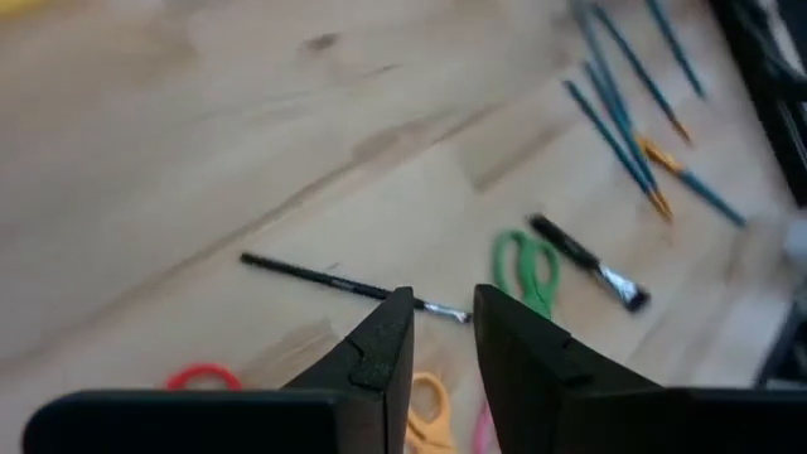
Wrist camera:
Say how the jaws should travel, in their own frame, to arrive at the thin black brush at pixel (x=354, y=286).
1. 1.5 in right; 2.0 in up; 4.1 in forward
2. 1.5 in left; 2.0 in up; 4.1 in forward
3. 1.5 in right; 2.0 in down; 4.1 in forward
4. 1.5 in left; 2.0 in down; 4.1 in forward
4
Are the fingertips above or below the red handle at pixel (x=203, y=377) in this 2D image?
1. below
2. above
2
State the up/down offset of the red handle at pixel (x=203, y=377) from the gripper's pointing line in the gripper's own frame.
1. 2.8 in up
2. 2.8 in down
2
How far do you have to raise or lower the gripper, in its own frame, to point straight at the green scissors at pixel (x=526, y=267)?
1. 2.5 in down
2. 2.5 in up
1
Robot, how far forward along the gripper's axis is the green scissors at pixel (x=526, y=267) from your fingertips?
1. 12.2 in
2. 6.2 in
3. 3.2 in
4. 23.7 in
2
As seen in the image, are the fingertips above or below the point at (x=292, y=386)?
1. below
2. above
2
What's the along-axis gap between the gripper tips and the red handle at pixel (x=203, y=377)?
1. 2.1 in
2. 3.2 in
1
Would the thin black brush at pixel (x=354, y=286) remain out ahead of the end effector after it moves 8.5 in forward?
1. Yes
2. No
2
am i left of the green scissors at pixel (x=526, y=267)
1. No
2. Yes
2
